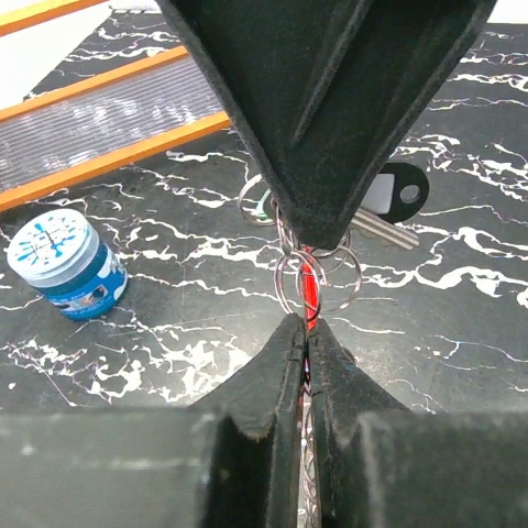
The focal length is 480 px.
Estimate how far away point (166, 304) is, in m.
0.395
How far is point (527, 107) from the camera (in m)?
0.470
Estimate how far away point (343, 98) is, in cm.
11.2
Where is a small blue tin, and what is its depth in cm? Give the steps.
Position in the image: (61, 257)
Edges: (28, 223), (112, 306)
Size in the image = √((112 − 28)² + (306 − 223)²) = 118 px
True size ≈ 9.1 cm
Depth = focal length × true size ÷ size in the image = 480 × 9.1 ÷ 118 = 37.0 cm
